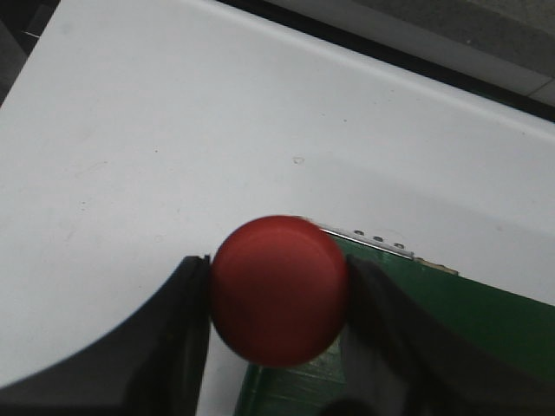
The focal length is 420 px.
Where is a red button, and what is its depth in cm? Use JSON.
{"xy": [278, 283], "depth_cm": 11.2}
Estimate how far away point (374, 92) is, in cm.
38.0
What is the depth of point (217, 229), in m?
0.33
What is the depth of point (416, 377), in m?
0.07
